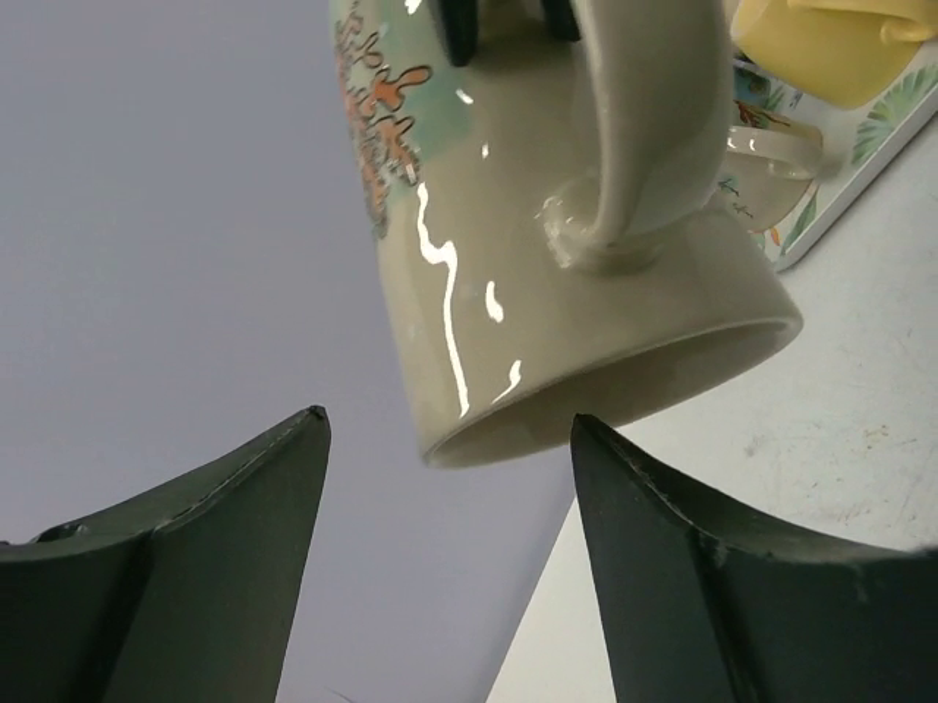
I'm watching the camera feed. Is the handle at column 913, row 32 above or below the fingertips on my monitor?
Above.

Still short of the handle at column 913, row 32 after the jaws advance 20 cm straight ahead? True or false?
True.

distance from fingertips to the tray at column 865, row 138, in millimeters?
414 mm.

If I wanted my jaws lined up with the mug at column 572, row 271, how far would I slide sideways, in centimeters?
Right: 2.4 cm.

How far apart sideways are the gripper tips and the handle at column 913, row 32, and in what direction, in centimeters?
Right: 28.5 cm.

